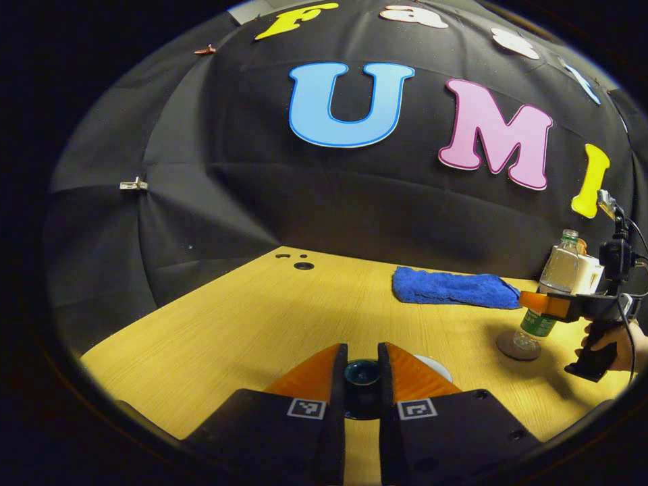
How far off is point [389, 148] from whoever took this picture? The camera is 46.8 centimetres from point [389, 148].
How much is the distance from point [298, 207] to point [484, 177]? Close to 52.2 centimetres.
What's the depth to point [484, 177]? That's 41.6 centimetres.
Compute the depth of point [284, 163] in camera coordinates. Approximately 56.2 centimetres.
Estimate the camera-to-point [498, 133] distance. Somewhere near 34.3 centimetres.
